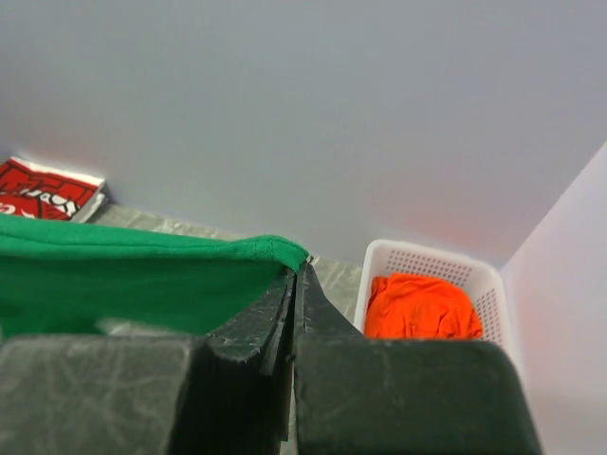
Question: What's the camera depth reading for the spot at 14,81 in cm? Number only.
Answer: 69.8

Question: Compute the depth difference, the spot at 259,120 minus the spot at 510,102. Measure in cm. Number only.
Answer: 12.1

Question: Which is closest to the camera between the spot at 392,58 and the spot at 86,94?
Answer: spot at 392,58

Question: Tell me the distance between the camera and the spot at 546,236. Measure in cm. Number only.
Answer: 60.6

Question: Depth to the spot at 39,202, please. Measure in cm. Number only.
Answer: 78.4

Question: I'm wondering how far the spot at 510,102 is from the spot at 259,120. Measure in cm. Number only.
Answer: 38.3

